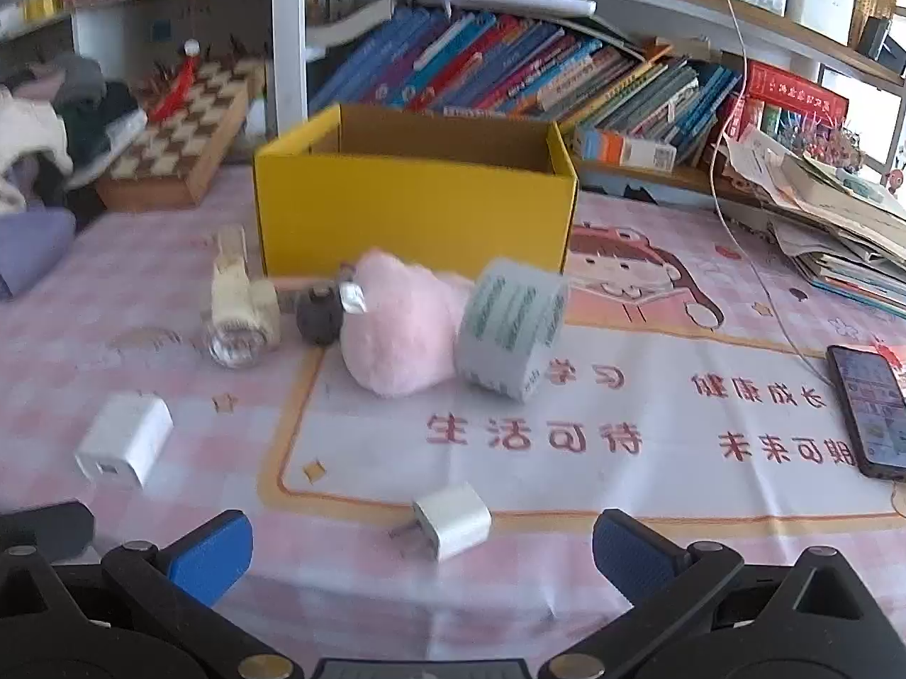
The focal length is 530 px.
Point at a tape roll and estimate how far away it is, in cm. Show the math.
Pixel: (515, 312)
Edges: (487, 388), (532, 267)
Size in pixels = √((532 − 487)² + (388 − 267)²) = 129 px
Physical size ≈ 7.6 cm
Distance = focal length × physical size / size in pixels = 530 × 7.6 / 129 = 31.2 cm
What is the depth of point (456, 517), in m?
0.237
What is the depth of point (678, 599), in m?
0.069
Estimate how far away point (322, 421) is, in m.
0.314
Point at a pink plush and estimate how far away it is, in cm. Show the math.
Pixel: (396, 347)
Edges: (387, 396), (417, 266)
Size in pixels = √((417 − 387)² + (396 − 266)²) = 133 px
Physical size ≈ 7.9 cm
Distance = focal length × physical size / size in pixels = 530 × 7.9 / 133 = 31.5 cm
